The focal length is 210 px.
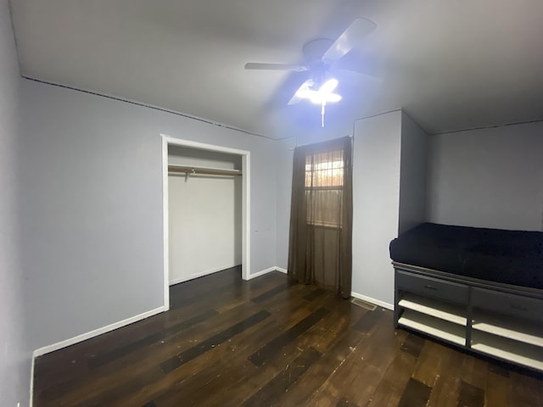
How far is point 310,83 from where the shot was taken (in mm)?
1611

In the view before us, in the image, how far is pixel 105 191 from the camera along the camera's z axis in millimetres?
2105

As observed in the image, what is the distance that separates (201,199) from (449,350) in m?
3.49

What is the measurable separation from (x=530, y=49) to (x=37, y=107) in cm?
363

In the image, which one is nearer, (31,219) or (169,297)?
(31,219)

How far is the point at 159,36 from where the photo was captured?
4.31ft

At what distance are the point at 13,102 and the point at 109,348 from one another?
202cm

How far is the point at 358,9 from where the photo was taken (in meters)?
1.11

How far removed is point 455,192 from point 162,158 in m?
4.00

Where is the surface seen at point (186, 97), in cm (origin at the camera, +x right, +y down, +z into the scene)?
(-86, -106, 215)

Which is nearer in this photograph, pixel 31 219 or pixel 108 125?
pixel 31 219

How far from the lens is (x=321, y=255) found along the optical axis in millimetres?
3176

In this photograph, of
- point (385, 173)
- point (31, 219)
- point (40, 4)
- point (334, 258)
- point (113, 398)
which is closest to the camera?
point (40, 4)

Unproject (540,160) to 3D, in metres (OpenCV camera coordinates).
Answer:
(3.25, -0.52, 2.59)

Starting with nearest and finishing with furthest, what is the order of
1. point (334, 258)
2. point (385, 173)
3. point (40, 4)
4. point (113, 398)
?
1. point (40, 4)
2. point (113, 398)
3. point (385, 173)
4. point (334, 258)

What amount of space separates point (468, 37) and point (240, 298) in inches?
125

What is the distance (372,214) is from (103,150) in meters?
3.04

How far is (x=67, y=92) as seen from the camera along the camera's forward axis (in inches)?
74.7

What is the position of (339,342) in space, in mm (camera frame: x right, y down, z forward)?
(644, 1315, 2020)

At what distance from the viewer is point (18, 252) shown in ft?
4.67

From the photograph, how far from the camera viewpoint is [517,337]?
1690 mm

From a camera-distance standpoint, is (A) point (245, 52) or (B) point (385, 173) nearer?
(A) point (245, 52)

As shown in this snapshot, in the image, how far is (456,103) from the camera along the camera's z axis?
2.21m
